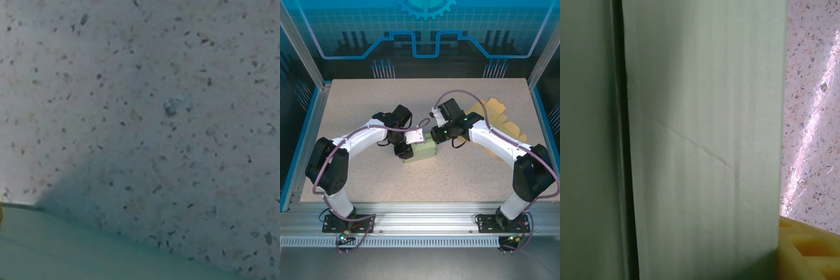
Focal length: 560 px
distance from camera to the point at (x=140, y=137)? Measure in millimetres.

Its depth is about 254 mm.

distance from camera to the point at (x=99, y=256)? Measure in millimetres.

Its depth is about 180 mm.

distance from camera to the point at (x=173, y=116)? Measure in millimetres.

Its depth is about 250 mm.

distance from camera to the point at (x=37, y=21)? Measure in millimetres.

Its depth is about 290 mm.

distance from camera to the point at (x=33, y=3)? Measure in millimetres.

Its depth is about 294 mm.

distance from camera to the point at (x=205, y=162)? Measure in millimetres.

Its depth is about 239 mm.

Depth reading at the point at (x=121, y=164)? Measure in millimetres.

Roughly 255 mm.

